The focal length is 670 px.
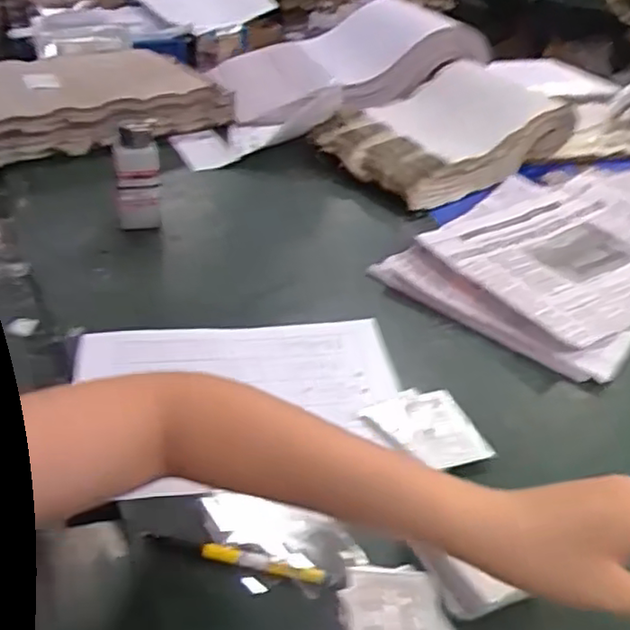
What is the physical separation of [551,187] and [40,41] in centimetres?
91.2

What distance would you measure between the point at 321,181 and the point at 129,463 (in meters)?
0.652

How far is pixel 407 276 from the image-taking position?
79.1 centimetres

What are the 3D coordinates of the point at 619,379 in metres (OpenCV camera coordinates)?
(0.305, 0.064, 0.671)

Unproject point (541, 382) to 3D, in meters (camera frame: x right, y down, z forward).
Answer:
(0.226, 0.068, 0.669)

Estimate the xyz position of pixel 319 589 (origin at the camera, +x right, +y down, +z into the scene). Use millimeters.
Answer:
(3, 186, 454)

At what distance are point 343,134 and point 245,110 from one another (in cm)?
24.8

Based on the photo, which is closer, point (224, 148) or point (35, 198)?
point (35, 198)

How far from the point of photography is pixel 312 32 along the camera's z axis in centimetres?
145.3

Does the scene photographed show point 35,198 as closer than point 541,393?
No

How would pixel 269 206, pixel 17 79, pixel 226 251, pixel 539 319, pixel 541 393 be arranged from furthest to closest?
pixel 17 79, pixel 269 206, pixel 226 251, pixel 539 319, pixel 541 393

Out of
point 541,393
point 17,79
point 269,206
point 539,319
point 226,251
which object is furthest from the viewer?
point 17,79

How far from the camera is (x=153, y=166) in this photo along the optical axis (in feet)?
2.581

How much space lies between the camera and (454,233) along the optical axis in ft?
2.913

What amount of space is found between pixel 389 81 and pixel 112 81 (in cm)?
49.4

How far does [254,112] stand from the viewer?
123.5 cm

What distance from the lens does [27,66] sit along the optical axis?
3.581 feet

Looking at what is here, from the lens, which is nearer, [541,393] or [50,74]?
[541,393]

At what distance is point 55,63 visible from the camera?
112.2 cm

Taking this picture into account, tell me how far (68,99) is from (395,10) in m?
0.730

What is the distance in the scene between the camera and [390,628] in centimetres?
43.2

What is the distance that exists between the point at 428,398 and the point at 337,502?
247 mm

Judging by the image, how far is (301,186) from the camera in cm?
97.7
